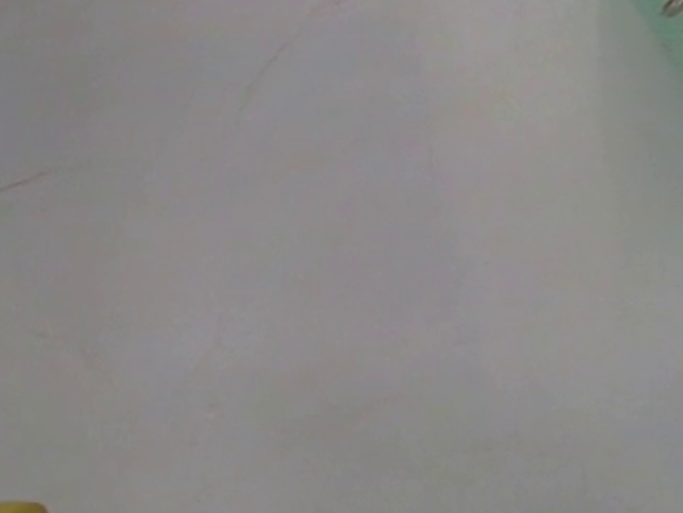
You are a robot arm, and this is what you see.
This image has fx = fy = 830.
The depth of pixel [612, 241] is 20.4 cm.
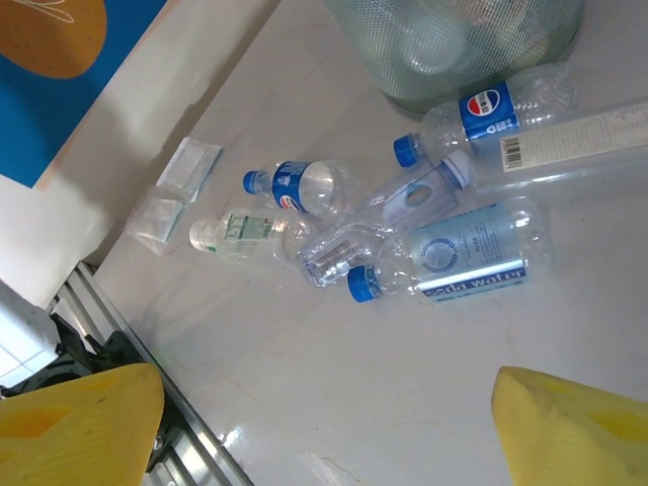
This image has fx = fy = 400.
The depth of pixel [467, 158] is 34.1 cm.
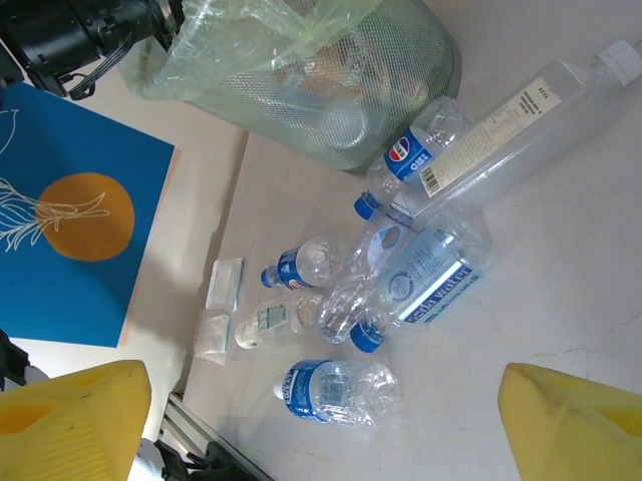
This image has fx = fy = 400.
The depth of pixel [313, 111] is 38.7 cm.
